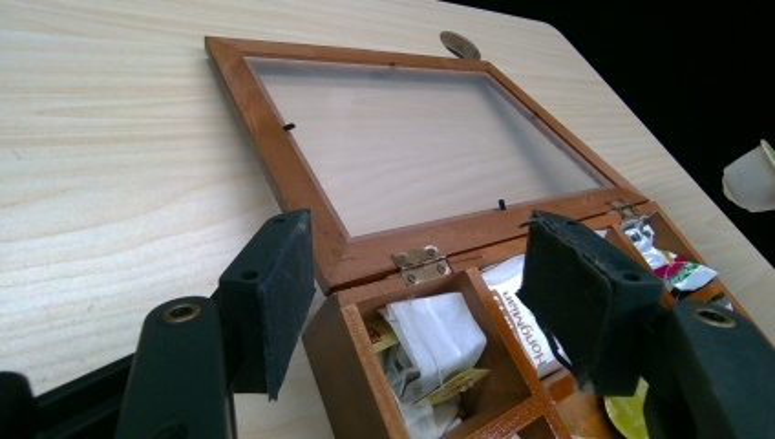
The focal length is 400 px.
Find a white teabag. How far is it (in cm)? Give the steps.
Location: (439, 333)
Edges: (428, 296), (443, 383)
Size in the image = sqrt((443 - 428)^2 + (383 - 296)^2) = 88 px
Physical size: about 3.5 cm
Distance = focal length * physical size / size in the image = 400 * 3.5 / 88 = 15.9 cm
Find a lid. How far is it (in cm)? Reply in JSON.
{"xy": [410, 147], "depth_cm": 28.8}
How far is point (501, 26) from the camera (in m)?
0.502
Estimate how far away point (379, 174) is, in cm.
26.0
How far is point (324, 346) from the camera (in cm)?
15.7
